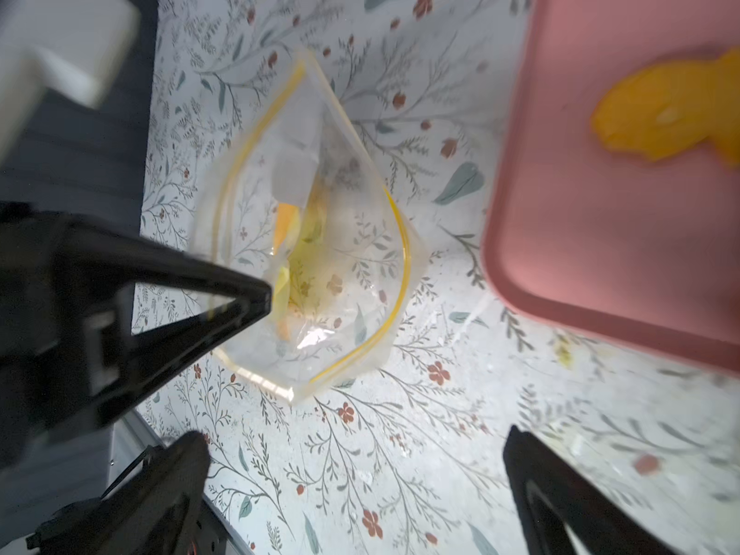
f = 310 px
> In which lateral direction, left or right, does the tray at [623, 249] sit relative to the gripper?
Right.
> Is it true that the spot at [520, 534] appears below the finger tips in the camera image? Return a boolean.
True.
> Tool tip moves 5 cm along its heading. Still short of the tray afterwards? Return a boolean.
True
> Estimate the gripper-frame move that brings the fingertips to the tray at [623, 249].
Right: 12.2 cm, up: 3.2 cm, forward: 7.4 cm.
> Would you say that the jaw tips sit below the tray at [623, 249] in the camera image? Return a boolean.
True.
